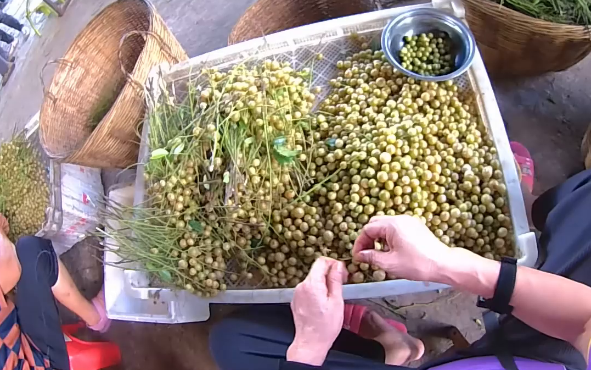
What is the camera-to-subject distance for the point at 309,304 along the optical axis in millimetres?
411

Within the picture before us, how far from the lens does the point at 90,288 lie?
1.148 meters

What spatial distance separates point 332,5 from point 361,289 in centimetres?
98.2

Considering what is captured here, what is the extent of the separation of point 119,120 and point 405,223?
767mm

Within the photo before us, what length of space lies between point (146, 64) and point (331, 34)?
19.56 inches

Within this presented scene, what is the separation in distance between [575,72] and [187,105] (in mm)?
1148

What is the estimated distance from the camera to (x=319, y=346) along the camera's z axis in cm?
38.6

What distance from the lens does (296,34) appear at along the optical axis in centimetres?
74.1

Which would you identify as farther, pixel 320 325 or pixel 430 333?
pixel 430 333

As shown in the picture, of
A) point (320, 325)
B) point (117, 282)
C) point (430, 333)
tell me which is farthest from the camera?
point (117, 282)

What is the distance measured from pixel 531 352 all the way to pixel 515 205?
0.252 metres

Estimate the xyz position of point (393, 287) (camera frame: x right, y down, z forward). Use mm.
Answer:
(154, 167, 512)

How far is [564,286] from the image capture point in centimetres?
28.6

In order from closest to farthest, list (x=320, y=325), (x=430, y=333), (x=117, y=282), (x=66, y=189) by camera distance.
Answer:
(x=320, y=325), (x=430, y=333), (x=117, y=282), (x=66, y=189)

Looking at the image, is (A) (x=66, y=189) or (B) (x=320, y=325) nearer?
(B) (x=320, y=325)

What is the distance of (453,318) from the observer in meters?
0.741

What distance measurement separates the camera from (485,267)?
0.347 m

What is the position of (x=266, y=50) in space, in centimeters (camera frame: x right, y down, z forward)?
(-7.2, -31.3, 74.9)

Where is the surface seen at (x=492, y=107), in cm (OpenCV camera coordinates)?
(35.5, -13.6, 52.8)

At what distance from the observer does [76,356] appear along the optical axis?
0.931 meters

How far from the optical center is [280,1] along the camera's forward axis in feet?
3.522

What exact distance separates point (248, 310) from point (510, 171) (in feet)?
1.838

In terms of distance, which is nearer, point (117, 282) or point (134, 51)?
point (117, 282)
